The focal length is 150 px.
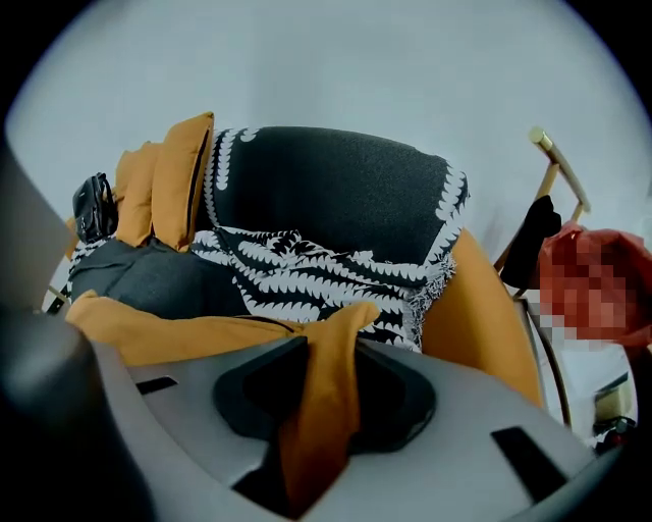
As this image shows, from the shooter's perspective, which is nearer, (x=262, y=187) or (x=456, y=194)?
(x=456, y=194)

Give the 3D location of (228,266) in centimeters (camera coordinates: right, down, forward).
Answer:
(-22.0, 0.8, 30.7)

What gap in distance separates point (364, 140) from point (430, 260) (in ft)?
0.890

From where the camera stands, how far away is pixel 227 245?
1.082 ft

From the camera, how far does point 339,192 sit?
28.9 cm

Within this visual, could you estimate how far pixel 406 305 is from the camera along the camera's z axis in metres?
0.288

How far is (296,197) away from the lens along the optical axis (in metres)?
0.312

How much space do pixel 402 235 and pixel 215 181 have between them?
483 millimetres

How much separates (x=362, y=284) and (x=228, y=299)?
26.8 centimetres

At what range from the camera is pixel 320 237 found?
13.29 inches

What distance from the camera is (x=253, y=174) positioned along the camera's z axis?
12.16 inches

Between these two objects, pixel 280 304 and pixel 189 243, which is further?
pixel 189 243

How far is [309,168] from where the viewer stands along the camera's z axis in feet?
0.931

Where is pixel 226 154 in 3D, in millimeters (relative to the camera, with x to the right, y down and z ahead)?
(-254, -272, 298)

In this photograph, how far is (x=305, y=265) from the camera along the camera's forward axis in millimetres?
319

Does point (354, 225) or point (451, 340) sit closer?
point (451, 340)

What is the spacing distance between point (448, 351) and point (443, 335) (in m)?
0.028
